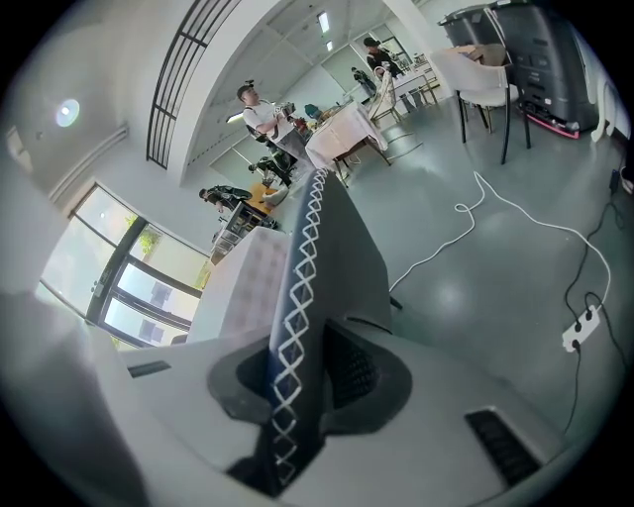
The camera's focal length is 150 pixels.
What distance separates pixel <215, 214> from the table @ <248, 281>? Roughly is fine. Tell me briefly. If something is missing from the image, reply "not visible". Between pixel <215, 214> and the table @ <248, 281>, the distance is 14 ft.
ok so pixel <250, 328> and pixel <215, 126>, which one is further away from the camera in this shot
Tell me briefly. Measured from the camera, the farther of pixel <250, 328> and pixel <215, 126> is pixel <215, 126>.
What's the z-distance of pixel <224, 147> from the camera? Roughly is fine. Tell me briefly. Seen from the camera, pixel <224, 147> lies at a depth of 14 ft.
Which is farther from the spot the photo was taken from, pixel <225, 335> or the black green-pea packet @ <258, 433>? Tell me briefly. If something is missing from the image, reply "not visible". not visible
